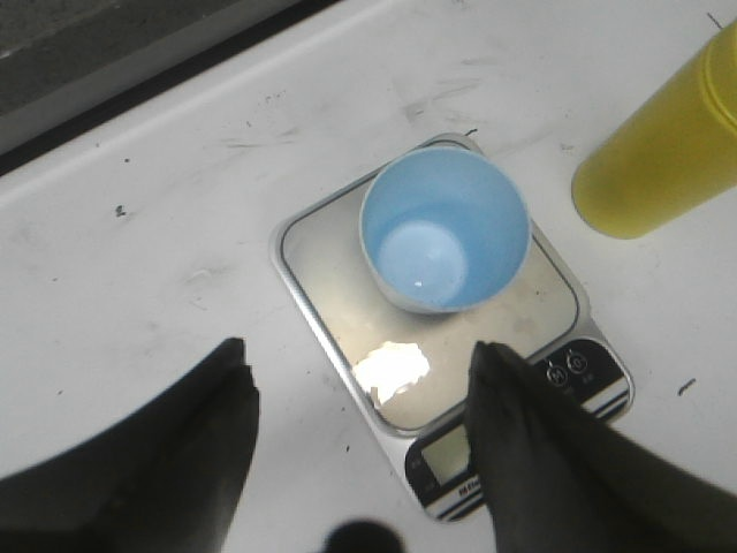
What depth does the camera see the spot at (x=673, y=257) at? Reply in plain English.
From the viewpoint of this photo, the spot at (x=673, y=257) is 374 mm away.
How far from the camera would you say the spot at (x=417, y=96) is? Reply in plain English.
The spot at (x=417, y=96) lies at roughly 397 mm from the camera.
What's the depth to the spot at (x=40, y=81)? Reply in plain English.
The range from the camera to the spot at (x=40, y=81) is 313 mm.
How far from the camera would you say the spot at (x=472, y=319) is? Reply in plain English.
Looking through the camera, the spot at (x=472, y=319) is about 320 mm away.
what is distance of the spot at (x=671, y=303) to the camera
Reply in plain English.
The spot at (x=671, y=303) sits 366 mm from the camera.
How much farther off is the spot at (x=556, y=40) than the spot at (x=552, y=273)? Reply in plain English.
Measured from the camera, the spot at (x=556, y=40) sits behind the spot at (x=552, y=273) by 84 mm.
